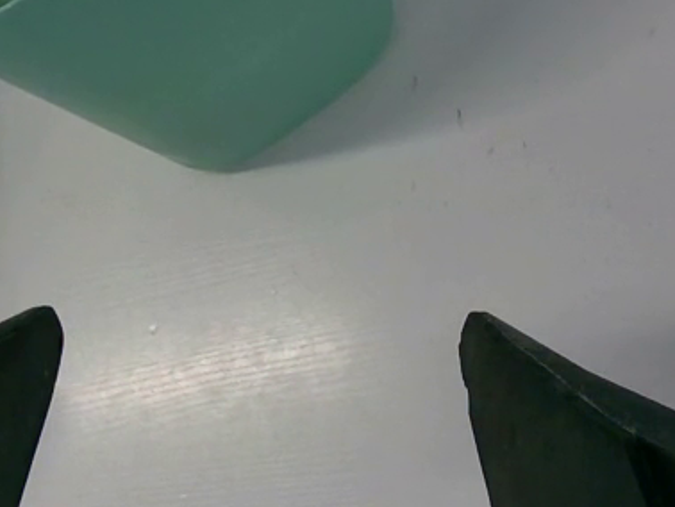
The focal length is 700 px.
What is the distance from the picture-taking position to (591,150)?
0.424 m

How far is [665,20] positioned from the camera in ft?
1.399

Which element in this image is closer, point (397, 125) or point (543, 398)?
point (543, 398)

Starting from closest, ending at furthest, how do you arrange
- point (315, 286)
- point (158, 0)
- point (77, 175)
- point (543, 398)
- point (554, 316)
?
point (543, 398), point (158, 0), point (554, 316), point (315, 286), point (77, 175)

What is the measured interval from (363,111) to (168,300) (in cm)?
17.8

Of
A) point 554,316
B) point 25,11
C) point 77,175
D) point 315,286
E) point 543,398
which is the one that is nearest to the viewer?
point 543,398

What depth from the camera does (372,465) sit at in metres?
0.423

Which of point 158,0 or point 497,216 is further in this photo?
point 497,216

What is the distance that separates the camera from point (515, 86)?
17.23 inches

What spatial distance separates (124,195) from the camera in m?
0.476

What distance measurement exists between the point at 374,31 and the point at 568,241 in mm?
167

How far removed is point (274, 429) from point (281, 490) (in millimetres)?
37

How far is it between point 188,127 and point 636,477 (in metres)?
0.309

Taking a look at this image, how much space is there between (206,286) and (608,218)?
0.249m

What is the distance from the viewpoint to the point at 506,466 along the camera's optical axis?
4.81 inches

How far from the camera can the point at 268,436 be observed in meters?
0.436

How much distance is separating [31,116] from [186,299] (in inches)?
7.35

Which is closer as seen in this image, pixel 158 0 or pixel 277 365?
pixel 158 0

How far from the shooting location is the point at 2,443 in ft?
0.387

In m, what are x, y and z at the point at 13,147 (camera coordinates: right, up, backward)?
(-0.239, 0.078, -0.498)

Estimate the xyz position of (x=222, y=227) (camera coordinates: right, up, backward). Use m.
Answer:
(-0.077, 0.017, -0.460)

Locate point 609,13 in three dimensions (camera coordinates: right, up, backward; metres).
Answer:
(0.165, 0.146, -0.433)

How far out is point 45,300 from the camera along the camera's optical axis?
0.477 meters
